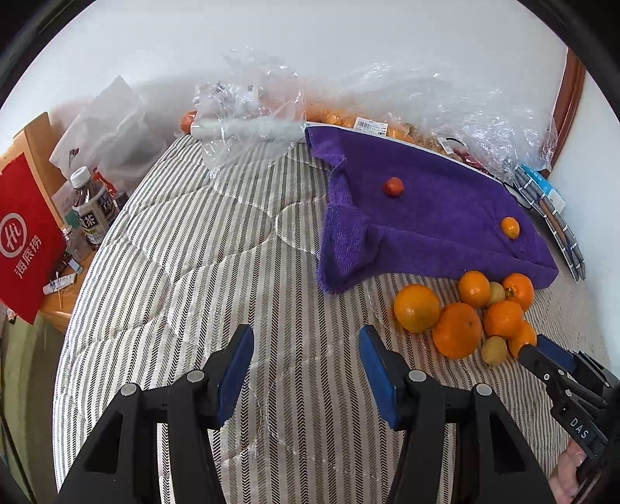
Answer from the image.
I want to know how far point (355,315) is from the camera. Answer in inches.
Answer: 6.4
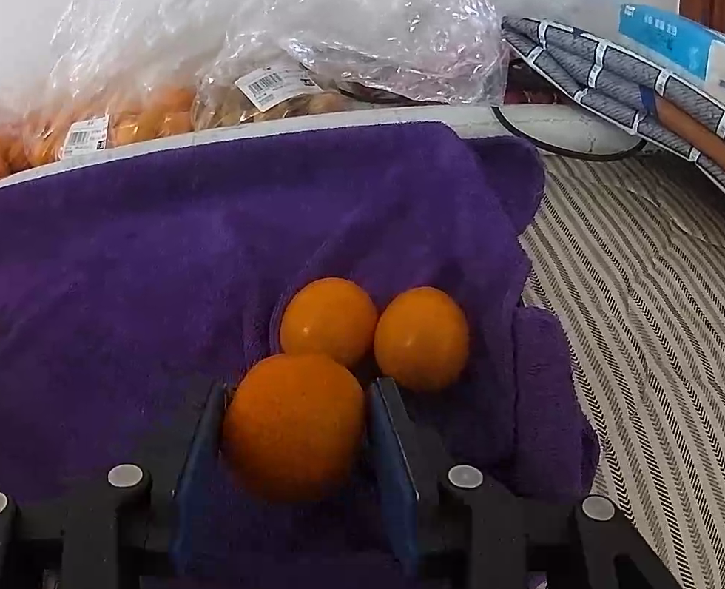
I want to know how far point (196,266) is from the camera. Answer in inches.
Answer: 7.9
